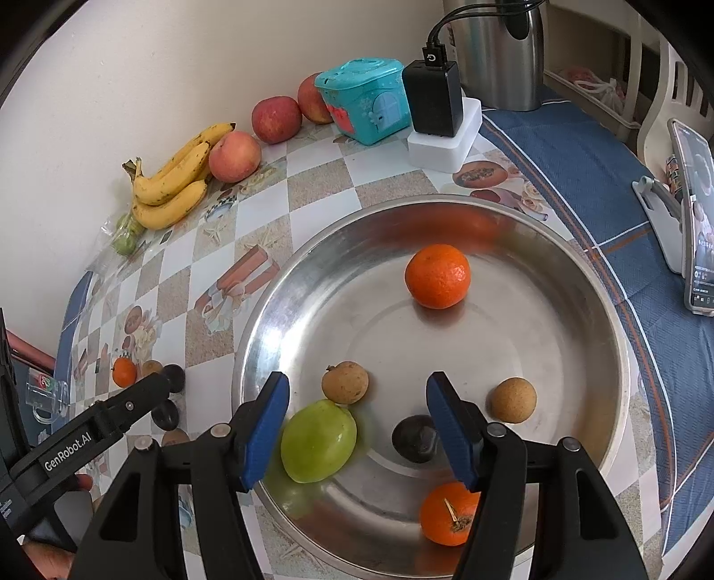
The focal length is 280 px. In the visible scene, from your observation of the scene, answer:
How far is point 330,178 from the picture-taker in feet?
0.854

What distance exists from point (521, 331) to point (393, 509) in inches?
5.35

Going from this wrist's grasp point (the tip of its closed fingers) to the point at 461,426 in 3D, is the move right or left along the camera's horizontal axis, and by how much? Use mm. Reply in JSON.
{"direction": "right", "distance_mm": 32}

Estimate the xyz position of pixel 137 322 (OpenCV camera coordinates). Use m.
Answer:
(-0.292, 0.021, 0.281)

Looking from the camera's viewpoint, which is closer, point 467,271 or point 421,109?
point 467,271

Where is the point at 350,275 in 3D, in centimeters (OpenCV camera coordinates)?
(-0.4, -2.3, 19.7)

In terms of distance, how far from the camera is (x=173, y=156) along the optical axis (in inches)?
12.38

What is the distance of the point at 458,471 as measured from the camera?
0.070 meters

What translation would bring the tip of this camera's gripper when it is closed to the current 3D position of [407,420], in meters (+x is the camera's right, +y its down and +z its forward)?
(0.027, 0.026, 0.011)

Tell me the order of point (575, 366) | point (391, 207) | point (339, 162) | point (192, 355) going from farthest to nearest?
1. point (339, 162)
2. point (192, 355)
3. point (391, 207)
4. point (575, 366)

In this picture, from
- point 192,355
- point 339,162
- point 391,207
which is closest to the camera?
point 391,207

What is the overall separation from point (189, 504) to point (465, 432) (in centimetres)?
24.6

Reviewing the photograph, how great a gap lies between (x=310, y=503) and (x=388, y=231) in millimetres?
186

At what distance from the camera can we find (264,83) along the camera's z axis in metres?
0.312

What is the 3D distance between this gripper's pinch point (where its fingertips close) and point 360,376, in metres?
0.025

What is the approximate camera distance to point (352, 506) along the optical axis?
13.6cm

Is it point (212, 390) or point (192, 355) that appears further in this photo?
point (192, 355)

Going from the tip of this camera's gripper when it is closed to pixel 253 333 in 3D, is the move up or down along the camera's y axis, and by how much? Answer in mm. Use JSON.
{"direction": "up", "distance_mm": 19}

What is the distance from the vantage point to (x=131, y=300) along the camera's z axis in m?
0.306

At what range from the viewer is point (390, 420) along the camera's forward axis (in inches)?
6.12

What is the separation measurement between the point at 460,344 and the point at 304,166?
0.256 m

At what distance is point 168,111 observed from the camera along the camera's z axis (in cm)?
29.3

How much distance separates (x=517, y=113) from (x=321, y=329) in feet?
1.137

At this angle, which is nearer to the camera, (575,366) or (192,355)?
(575,366)

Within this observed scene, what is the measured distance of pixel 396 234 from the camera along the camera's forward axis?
0.614ft

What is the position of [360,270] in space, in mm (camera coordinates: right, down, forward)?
(4, -27, 197)

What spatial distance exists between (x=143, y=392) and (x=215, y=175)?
0.293 metres
